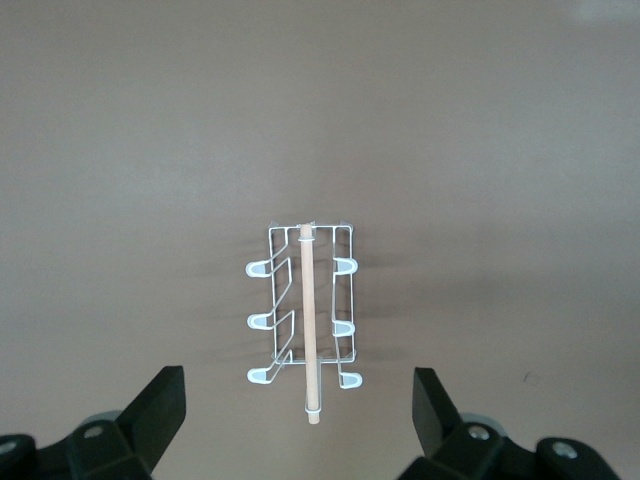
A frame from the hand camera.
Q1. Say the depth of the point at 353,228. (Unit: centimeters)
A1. 63.1 centimeters.

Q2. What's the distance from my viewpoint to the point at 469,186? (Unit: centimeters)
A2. The point at 469,186 sits about 62.4 centimeters away.

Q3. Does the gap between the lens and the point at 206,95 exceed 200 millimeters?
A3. Yes.

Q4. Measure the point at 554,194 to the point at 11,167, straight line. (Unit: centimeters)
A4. My estimate is 88.0 centimeters.

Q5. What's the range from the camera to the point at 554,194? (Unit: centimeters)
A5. 62.4 centimeters.

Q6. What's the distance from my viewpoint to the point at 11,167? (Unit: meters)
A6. Looks like 0.620 meters.

